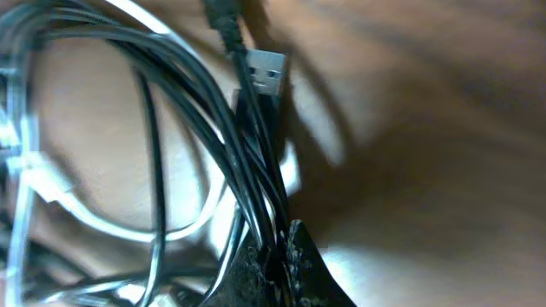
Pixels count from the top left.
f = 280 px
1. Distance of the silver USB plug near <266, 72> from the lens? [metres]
0.090 m
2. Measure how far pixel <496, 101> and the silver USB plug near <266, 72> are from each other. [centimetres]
6.4 cm
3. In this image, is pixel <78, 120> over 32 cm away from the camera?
No
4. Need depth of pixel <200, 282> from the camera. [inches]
4.9 in
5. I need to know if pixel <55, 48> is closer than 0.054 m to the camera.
No
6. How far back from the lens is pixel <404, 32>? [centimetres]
7.7 cm
